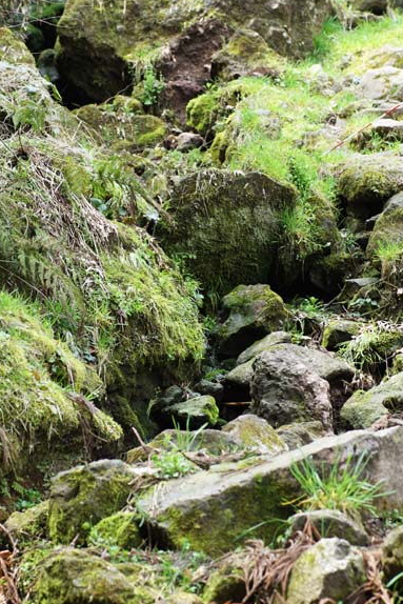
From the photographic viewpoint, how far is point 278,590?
283cm

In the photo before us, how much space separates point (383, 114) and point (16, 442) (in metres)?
6.46

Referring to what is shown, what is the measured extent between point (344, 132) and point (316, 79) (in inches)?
63.3

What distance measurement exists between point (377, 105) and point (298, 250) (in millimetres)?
3393

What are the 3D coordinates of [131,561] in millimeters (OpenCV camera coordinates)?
(-245, 901, 3211)

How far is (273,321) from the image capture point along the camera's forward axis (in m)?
6.60

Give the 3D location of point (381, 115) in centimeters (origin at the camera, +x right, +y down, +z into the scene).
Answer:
(188, -195, 972)

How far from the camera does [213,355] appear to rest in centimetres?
652

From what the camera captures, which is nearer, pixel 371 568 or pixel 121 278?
pixel 371 568

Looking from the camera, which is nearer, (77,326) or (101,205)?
(77,326)

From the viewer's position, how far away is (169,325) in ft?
19.6

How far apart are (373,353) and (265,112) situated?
3.40 meters

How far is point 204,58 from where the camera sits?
1036cm

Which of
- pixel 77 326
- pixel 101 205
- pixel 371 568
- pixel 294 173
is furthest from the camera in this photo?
pixel 294 173

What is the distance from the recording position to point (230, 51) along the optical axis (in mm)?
10350

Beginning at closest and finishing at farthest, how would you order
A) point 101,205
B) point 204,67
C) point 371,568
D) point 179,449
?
point 371,568 → point 179,449 → point 101,205 → point 204,67

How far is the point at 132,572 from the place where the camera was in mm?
3109

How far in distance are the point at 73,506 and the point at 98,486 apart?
12 cm

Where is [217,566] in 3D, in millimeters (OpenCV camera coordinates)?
(53, 892, 3118)

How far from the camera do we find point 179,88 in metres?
10.00

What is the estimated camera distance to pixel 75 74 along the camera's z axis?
10320mm

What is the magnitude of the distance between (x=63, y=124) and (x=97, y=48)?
3.71m

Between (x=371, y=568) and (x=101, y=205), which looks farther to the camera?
(x=101, y=205)
